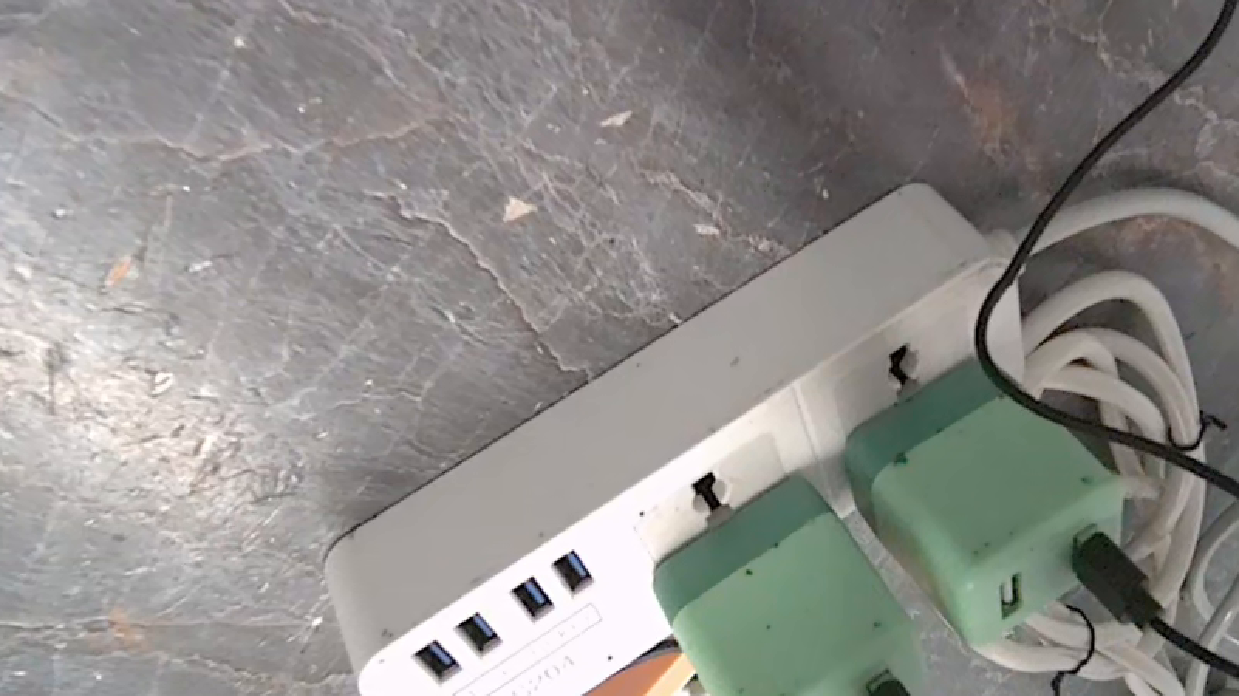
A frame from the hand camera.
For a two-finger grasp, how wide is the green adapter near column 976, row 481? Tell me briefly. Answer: Best guess: 51 mm.
